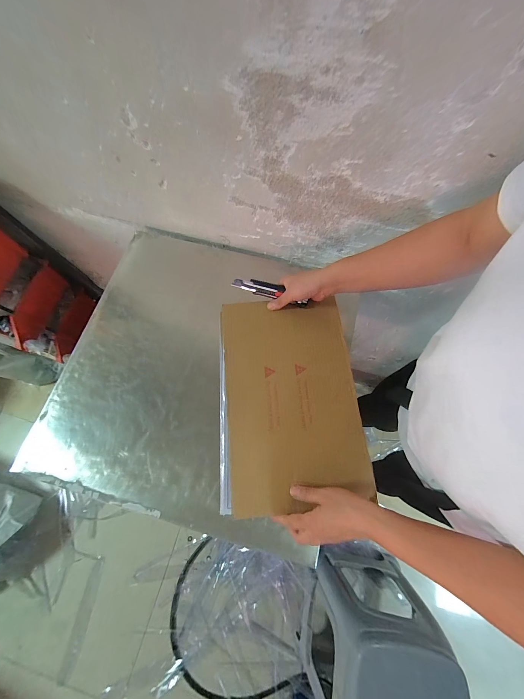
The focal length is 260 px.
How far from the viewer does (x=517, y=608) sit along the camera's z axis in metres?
0.258

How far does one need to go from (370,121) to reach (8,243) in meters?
1.232

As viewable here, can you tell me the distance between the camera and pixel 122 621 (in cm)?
114.5

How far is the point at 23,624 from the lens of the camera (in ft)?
3.870

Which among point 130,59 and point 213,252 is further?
point 213,252

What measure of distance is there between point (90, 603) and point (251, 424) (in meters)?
1.480

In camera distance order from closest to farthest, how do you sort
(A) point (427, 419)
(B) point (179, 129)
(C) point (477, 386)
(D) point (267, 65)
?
1. (C) point (477, 386)
2. (A) point (427, 419)
3. (D) point (267, 65)
4. (B) point (179, 129)

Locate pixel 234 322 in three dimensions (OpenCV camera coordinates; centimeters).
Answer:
(-5.9, -5.7, 55.2)

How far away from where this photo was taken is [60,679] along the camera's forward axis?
1155 millimetres

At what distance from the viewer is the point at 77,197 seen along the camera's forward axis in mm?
729

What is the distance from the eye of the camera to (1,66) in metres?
0.457

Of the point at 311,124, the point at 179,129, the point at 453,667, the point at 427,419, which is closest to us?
the point at 427,419

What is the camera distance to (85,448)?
53.7cm

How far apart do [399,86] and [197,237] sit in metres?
0.519

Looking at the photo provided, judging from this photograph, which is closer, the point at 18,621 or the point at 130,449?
the point at 130,449

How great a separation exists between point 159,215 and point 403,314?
2.433ft

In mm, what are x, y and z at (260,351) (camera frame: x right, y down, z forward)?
(-4, 5, 530)

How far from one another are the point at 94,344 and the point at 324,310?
532 millimetres

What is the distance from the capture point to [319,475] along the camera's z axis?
0.460 meters

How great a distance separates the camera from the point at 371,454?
1.332 m

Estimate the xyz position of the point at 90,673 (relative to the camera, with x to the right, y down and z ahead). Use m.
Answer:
(-0.756, 1.425, 1.131)

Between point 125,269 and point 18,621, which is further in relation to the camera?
point 18,621

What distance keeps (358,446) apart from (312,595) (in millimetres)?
985
